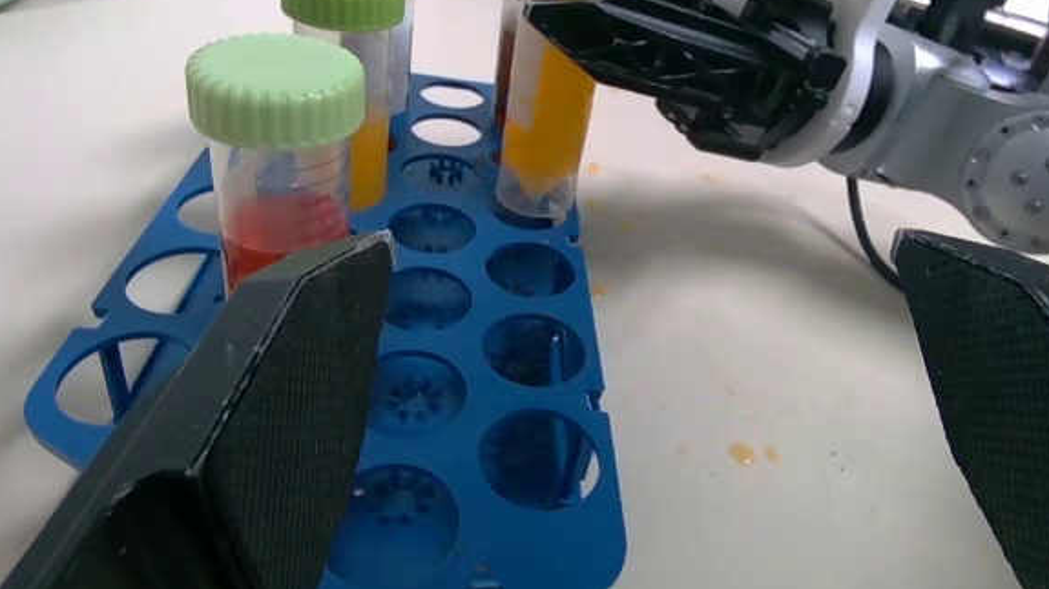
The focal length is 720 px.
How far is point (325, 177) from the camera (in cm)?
15.4
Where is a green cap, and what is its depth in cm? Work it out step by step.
Location: (263, 90)
Edges: (188, 92), (363, 92)
Apparent size = 363 - 188 = 175 px
Real size ≈ 3.3 cm
Distance from the camera = focal length * real size / apparent size = 720 * 3.3 / 175 = 13.6 cm
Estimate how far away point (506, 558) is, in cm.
14.0
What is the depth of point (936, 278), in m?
0.090
